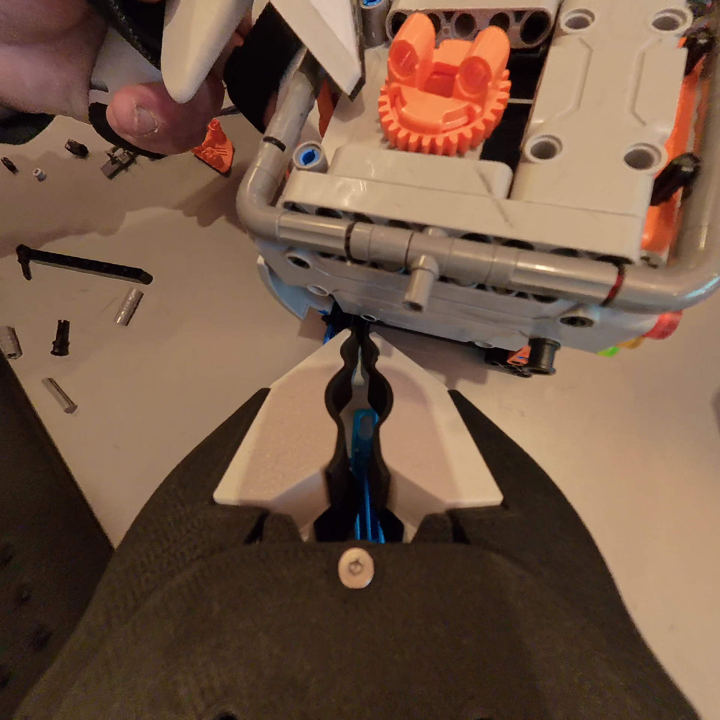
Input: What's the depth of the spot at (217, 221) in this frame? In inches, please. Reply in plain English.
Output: 8.0 inches or so.
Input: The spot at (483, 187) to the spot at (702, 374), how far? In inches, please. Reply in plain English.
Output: approx 6.1 inches
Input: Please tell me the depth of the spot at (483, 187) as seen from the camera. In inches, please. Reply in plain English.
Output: Roughly 2.4 inches.
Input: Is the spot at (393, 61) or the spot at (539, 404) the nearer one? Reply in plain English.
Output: The nearer one is the spot at (393, 61).
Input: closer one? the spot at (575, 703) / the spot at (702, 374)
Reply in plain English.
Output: The spot at (575, 703) is nearer the lens.
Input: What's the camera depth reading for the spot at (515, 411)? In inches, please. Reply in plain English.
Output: The camera is 5.7 inches from the spot at (515, 411).
